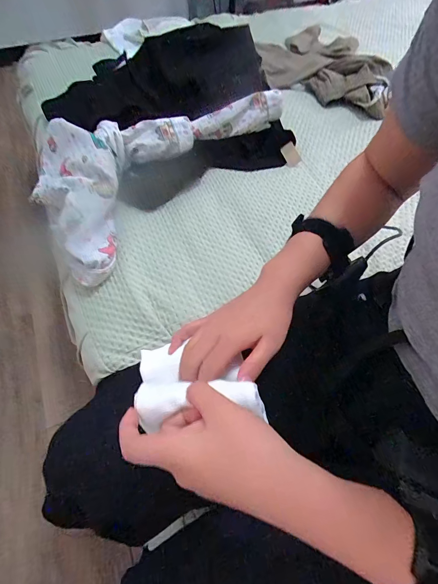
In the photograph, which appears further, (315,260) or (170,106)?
(170,106)

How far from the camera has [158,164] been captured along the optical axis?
0.678 metres

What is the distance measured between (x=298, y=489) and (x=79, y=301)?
18.31 inches

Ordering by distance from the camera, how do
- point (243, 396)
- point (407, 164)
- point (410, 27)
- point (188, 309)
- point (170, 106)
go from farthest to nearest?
point (410, 27)
point (170, 106)
point (188, 309)
point (407, 164)
point (243, 396)

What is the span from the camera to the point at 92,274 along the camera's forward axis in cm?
51.9

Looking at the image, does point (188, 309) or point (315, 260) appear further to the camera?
point (188, 309)

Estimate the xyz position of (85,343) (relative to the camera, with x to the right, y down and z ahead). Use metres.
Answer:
(-0.215, 0.083, 0.511)

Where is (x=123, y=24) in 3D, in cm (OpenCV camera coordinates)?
(-32.5, -91.2, 107.8)

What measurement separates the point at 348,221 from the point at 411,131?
0.377ft

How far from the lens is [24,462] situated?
2.823ft

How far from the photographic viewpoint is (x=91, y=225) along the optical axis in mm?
545

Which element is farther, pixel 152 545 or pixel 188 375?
pixel 152 545

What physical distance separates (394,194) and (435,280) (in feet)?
0.643

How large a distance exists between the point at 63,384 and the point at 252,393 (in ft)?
2.978

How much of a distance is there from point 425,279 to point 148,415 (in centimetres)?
25.1

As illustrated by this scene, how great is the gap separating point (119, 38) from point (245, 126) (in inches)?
30.25

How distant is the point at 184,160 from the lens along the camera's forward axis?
70.4cm

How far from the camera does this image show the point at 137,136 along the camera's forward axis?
0.652 metres

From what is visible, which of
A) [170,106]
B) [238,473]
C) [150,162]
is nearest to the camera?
[238,473]

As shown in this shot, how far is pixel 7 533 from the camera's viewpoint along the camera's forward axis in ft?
2.481

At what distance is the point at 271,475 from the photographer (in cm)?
20.8

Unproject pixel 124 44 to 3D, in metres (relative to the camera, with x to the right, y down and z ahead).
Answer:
(-0.347, -0.912, 1.164)

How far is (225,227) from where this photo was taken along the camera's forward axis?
0.646 m
